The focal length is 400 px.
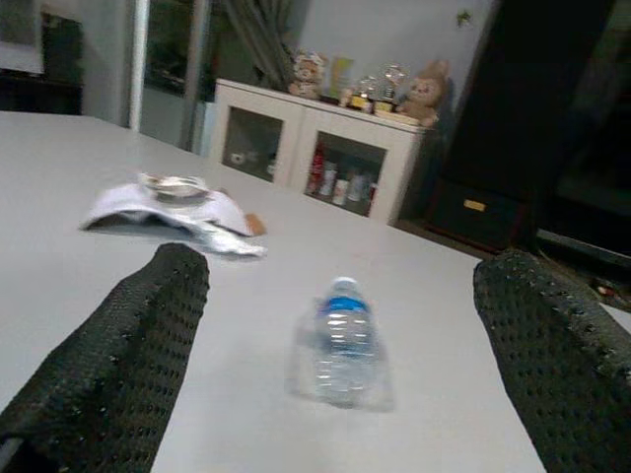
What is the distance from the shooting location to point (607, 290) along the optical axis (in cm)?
104.6

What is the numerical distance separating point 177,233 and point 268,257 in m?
0.124

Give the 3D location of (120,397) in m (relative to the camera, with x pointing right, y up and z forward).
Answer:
(-0.030, -0.026, 0.062)

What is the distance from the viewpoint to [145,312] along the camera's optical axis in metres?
0.069

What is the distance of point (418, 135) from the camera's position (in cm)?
117.2

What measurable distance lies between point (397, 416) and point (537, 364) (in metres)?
0.256

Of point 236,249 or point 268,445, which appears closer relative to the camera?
point 268,445

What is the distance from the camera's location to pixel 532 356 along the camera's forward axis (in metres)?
0.078

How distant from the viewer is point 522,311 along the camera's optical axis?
8.2 centimetres

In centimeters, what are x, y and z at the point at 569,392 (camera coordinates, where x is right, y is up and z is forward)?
(4.2, -2.7, 6.8)

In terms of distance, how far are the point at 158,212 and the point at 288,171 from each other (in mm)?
863

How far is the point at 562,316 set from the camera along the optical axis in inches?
2.77

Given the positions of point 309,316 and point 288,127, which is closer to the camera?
point 309,316

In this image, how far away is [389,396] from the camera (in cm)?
32.2

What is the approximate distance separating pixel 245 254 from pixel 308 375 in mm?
225

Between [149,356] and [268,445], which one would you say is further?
[268,445]

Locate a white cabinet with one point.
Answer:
(325, 148)

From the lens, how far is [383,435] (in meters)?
0.283
